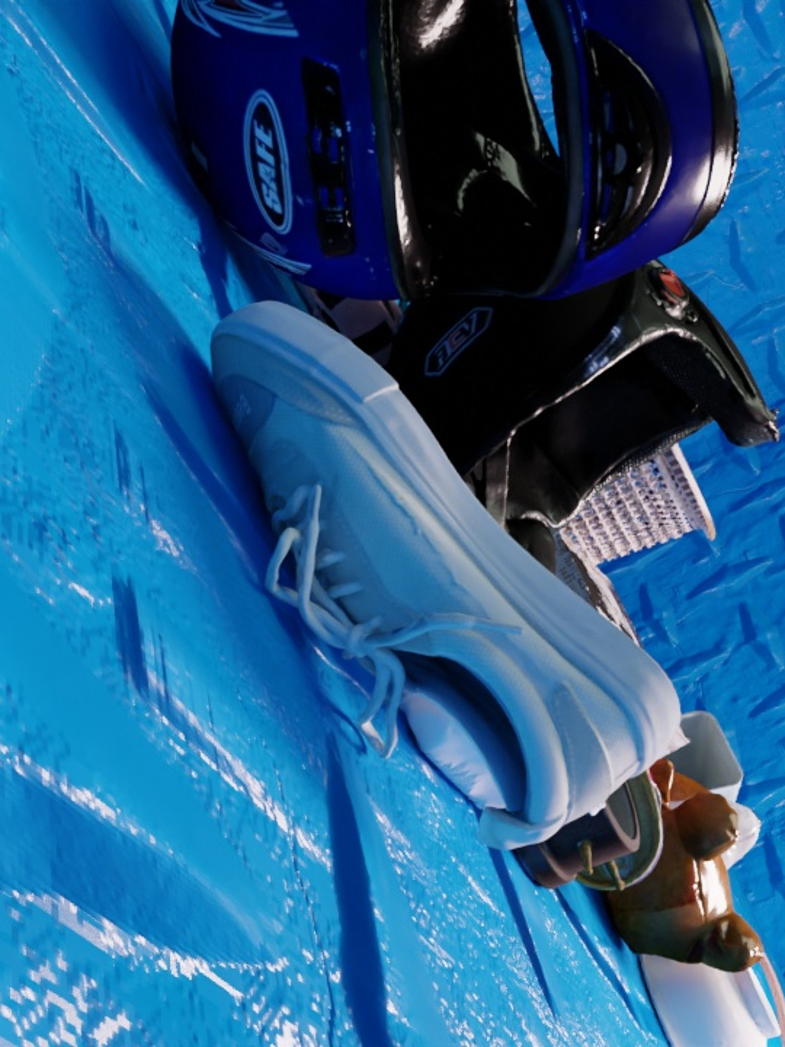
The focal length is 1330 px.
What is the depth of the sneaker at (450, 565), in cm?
50.8
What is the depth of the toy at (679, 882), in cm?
92.8
